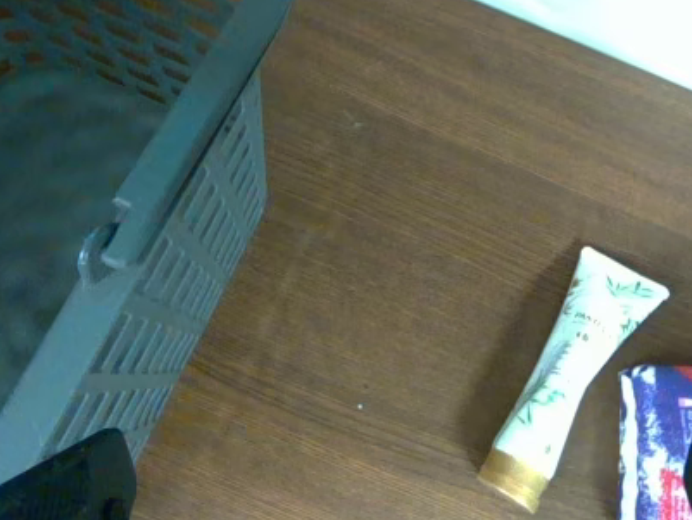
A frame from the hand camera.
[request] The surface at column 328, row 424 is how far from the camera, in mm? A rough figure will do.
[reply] 446 mm
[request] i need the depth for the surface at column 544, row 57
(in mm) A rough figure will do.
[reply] 521 mm
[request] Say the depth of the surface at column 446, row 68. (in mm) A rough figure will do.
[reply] 520 mm
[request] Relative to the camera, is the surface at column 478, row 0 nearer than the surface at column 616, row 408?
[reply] No
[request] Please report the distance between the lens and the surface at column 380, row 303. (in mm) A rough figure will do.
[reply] 468 mm
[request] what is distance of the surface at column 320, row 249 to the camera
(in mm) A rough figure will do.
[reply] 481 mm
